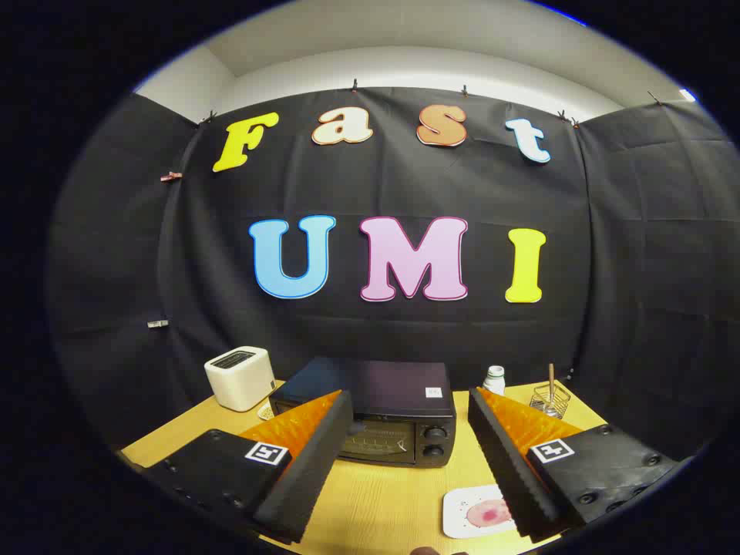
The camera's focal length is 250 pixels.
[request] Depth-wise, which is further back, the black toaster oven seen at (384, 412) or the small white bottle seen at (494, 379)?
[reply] the small white bottle
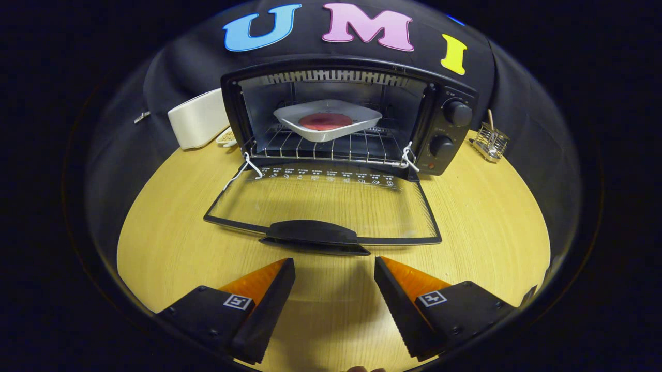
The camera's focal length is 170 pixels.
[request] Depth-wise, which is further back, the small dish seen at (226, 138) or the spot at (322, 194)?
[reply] the small dish seen at (226, 138)
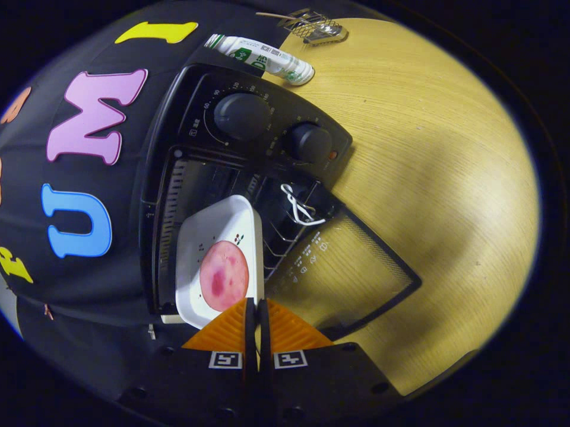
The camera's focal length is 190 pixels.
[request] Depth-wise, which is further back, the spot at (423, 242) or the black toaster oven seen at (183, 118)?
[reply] the spot at (423, 242)
